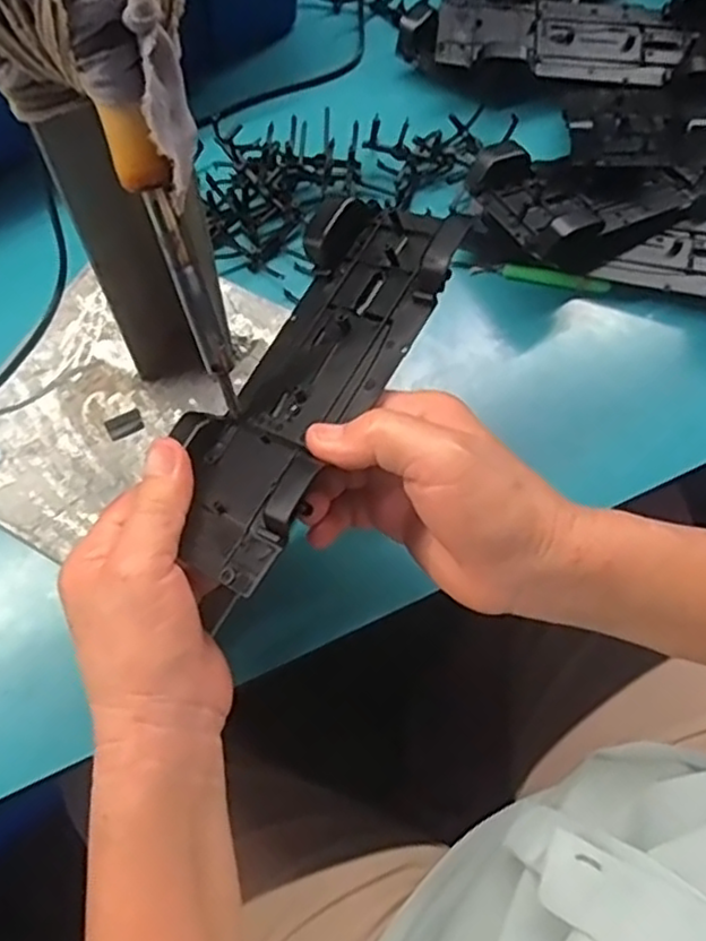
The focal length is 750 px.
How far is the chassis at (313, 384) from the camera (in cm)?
33.0
